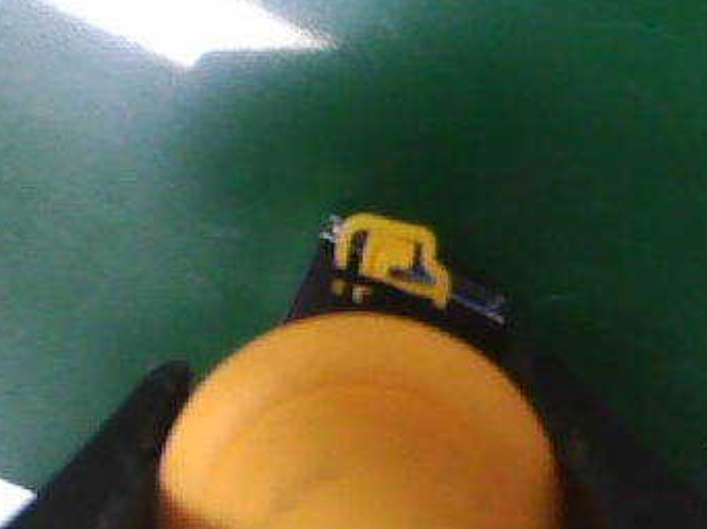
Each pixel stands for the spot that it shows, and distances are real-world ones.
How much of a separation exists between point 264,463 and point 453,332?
1.42 inches

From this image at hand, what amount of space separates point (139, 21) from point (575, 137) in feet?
0.239

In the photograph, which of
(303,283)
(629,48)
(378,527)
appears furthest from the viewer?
(629,48)

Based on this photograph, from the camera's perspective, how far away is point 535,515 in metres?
0.091

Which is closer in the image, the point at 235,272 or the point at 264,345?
the point at 264,345

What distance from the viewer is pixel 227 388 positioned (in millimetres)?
94

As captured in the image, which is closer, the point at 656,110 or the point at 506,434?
the point at 506,434

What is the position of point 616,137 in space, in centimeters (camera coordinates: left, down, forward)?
(-4.3, -2.1, 16.6)

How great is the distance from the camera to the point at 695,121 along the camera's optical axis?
0.166 m

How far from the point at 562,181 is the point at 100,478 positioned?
0.331 ft

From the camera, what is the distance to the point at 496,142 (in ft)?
0.543

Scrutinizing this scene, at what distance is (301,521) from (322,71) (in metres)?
0.093

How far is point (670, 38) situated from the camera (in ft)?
0.536

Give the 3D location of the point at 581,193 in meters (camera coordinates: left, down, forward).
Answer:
(-0.037, -0.012, 0.168)

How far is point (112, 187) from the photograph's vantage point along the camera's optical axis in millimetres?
165

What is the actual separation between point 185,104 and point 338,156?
1.03 inches

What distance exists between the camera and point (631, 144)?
166mm

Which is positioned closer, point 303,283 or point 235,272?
point 303,283

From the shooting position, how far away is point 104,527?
82 mm

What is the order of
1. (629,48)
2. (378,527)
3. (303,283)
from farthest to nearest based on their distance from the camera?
(629,48) > (303,283) > (378,527)

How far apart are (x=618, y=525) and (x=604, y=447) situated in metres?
0.013

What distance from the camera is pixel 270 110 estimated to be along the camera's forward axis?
164 mm

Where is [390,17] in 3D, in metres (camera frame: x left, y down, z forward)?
(-0.006, -0.040, 0.161)
